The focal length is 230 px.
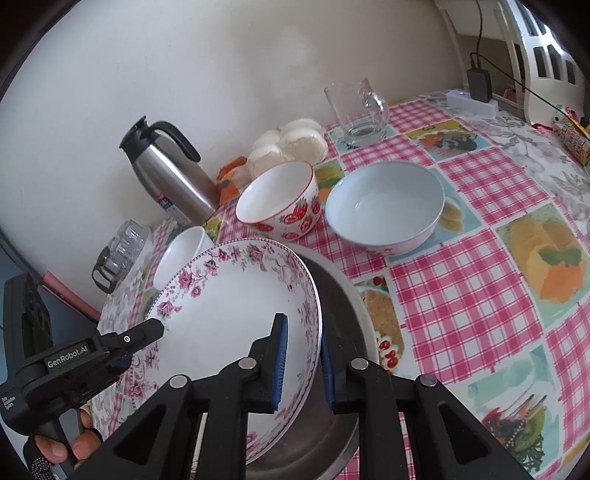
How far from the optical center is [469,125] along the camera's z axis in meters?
0.258

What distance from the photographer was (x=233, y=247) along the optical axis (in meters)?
0.189

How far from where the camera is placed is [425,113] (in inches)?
12.87

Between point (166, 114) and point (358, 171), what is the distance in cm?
53.9

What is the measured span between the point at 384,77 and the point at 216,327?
24.61 inches

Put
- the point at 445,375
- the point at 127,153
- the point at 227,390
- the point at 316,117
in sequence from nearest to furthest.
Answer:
the point at 227,390 < the point at 445,375 < the point at 127,153 < the point at 316,117

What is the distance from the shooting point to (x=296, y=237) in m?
0.280

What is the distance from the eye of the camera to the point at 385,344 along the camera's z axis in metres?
0.170

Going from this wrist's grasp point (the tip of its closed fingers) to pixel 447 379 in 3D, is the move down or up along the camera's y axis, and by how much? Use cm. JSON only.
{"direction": "down", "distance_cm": 5.3}

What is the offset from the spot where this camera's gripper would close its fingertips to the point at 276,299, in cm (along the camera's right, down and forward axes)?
(-1.8, -0.7, 3.9)

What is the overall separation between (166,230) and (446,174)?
66.5 centimetres

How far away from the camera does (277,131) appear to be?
0.400 m

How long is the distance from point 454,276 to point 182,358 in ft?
0.835

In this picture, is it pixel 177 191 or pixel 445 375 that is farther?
pixel 177 191

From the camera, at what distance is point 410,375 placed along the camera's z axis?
0.472 ft

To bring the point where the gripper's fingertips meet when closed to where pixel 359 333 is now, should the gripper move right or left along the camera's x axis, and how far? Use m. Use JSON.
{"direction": "right", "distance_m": 0.035}

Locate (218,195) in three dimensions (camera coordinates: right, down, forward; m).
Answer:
(-0.183, -0.147, 0.475)

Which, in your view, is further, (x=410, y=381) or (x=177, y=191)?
(x=177, y=191)

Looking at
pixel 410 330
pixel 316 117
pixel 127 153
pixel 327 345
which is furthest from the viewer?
pixel 316 117

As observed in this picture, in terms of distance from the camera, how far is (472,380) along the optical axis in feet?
0.376

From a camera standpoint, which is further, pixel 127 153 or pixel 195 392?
pixel 127 153

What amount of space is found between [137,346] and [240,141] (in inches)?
21.36

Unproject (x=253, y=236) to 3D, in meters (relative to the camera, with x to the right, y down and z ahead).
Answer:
(-0.070, -0.037, 0.341)

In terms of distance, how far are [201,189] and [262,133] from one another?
221 mm

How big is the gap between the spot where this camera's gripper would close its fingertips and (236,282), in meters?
0.087

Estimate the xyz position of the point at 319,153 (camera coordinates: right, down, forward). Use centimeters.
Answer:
(3.4, -18.2, 35.7)

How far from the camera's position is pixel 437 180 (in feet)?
0.550
